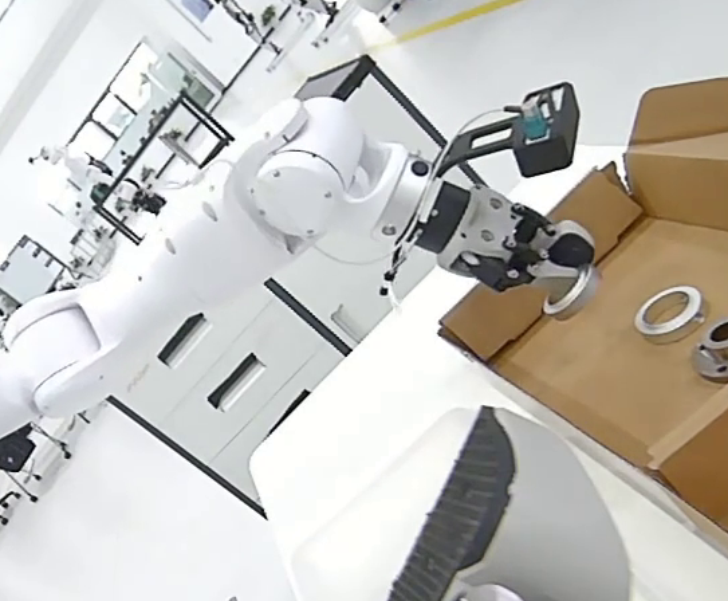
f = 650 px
Query: The spot at pixel column 492, row 23 — depth? Measure in meters. Answer in JSON.
Result: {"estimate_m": 4.13}
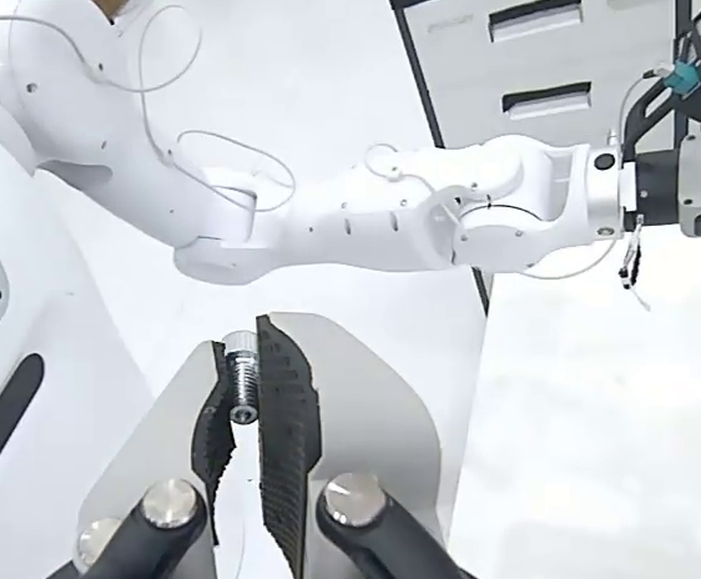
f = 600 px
Query: The spot at pixel column 505, row 253 — depth? Measure in meters. Answer in JSON.
Result: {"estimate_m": 0.50}
